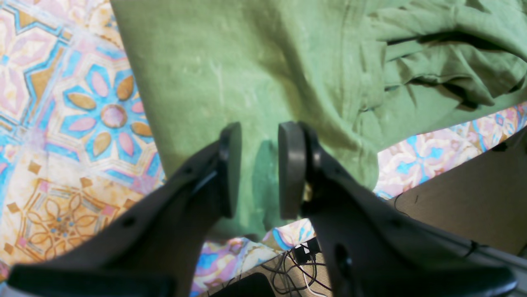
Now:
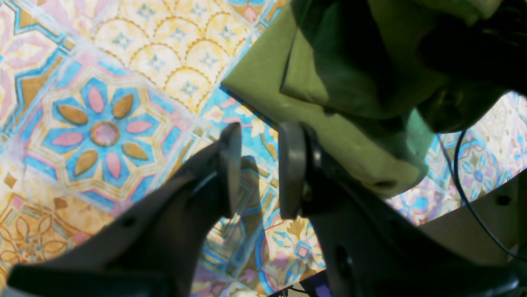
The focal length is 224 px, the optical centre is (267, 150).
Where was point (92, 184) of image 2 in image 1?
[110, 163]
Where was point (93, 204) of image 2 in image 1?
[114, 180]
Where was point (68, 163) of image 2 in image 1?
[86, 146]
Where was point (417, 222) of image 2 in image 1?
[433, 173]
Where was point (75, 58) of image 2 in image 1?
[75, 47]
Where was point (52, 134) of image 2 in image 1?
[67, 121]
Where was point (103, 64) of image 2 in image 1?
[101, 49]
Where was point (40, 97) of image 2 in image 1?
[50, 88]
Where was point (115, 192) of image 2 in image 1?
[131, 168]
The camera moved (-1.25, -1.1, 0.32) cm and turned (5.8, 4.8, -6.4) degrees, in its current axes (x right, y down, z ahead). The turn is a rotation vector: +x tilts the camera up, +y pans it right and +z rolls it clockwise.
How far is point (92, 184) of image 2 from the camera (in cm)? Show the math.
Match in image 1: (110, 163)
Lens distortion: small
Corrected for the turn = (110, 163) rotated by (-5.8, -4.8, 6.4) degrees = (77, 167)
Shift in y = 167 - 184 = -17 px
Pixels from centre = 167 - 150 = 17 px
Depth = (focal length · move down - pixels from centre · move ahead) / shift = (224 · (-1.1) - 17 · 0.32) / (-17) = (-246.4 - 5.44) / (-17) = -251.84 / (-17) = 14.8 cm
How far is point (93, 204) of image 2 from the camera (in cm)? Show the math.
Match in image 1: (114, 180)
Lens distortion: small
Corrected for the turn = (114, 180) rotated by (-5.8, -4.8, 6.4) degrees = (78, 186)
Shift in y = 186 - 204 = -18 px
Pixels from centre = 186 - 150 = 36 px
Depth = (focal length · move down - pixels from centre · move ahead) / shift = (224 · (-1.1) - 36 · 0.32) / (-18) = (-246.4 - 11.52) / (-18) = -257.92 / (-18) = 14.3 cm
